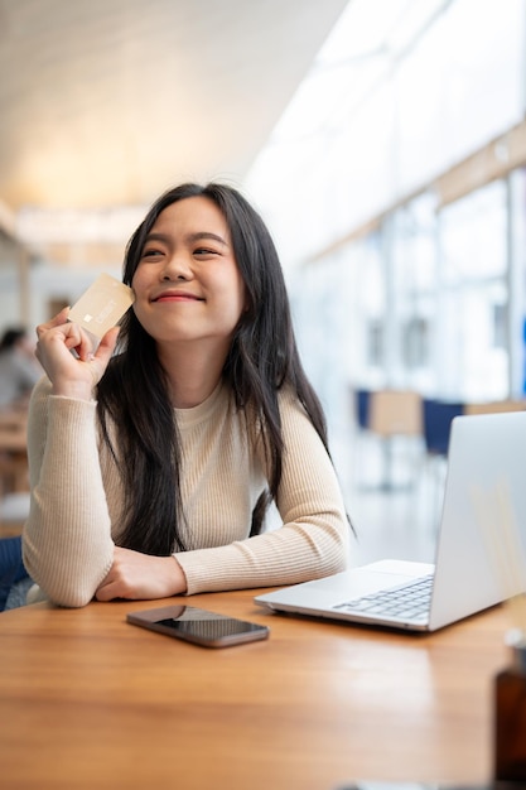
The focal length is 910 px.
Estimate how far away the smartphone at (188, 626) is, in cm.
109.5
